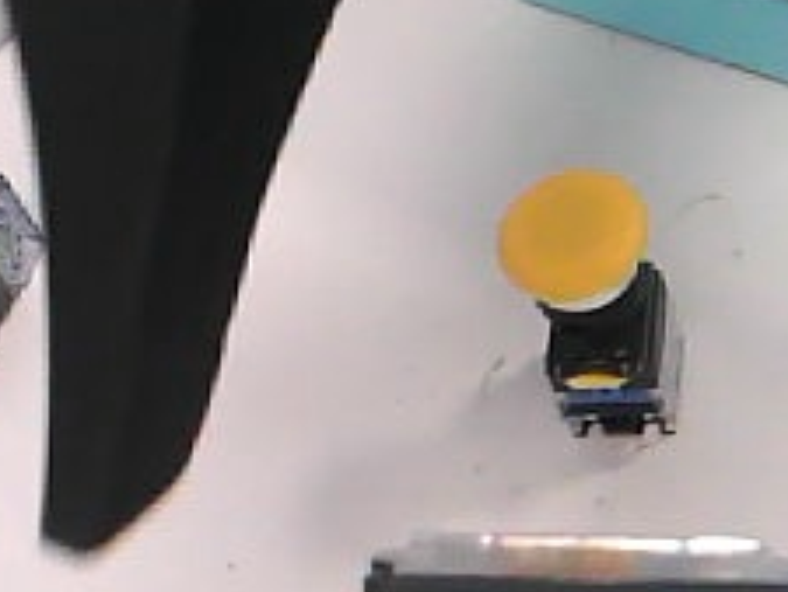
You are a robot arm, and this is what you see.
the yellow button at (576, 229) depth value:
16.1 in
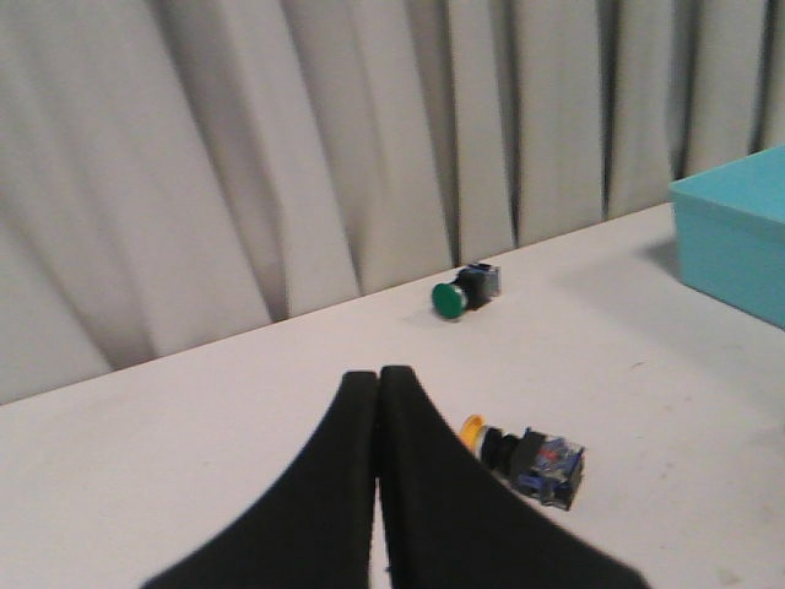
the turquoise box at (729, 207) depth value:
19.8 in
